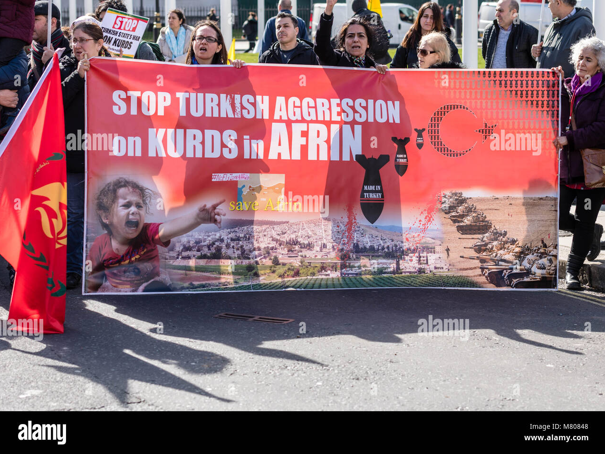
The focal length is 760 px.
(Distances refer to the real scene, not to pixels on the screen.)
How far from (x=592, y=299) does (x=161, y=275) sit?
3.55m

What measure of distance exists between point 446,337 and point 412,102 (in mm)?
2180

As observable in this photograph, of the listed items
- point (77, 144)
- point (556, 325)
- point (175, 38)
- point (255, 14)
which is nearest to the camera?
point (556, 325)

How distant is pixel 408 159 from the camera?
6.37 m

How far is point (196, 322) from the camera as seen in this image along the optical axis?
544 cm

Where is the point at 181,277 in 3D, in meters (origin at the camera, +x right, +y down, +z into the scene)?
(-0.97, 0.41, 6.11)

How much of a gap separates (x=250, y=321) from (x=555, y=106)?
320 cm

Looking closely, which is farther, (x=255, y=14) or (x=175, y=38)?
(x=255, y=14)

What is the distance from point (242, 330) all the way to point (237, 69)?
7.43ft

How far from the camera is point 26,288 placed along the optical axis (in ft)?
16.9

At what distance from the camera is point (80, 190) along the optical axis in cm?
653

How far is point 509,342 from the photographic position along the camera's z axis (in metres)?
5.05

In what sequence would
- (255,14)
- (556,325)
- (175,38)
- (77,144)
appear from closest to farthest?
1. (556,325)
2. (77,144)
3. (175,38)
4. (255,14)

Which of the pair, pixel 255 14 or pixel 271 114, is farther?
pixel 255 14

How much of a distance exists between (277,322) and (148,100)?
2096 mm

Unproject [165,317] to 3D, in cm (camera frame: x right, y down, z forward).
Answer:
(-100, 66, 555)

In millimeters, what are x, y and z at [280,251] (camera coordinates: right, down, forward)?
(-184, 204, 6254)

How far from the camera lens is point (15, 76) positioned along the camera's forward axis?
6.68 metres

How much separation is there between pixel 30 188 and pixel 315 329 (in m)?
2.20

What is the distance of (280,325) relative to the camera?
5.37 metres

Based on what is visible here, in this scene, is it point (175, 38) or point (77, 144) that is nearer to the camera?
point (77, 144)

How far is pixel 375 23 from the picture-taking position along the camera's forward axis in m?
9.30

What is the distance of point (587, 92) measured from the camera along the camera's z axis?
6447 mm
